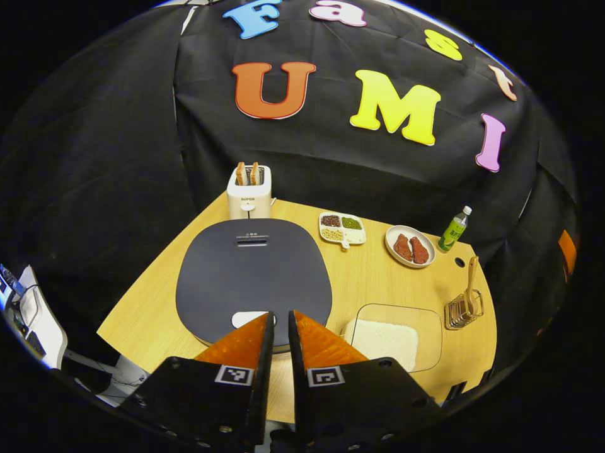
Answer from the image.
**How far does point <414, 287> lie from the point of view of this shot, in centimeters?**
From where the picture was taken, point <414, 287> is about 44.3 cm away.

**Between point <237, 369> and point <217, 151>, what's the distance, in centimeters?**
Straight-line distance, point <237, 369> to point <217, 151>: 84.6 cm.

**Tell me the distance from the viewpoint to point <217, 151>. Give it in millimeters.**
Relative to the camera, point <217, 151> sits at a depth of 721 mm.

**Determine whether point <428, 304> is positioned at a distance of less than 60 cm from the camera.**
Yep

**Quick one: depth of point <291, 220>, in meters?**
The estimated depth of point <291, 220> from the camera is 0.616 m.

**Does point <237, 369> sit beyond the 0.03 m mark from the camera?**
Yep

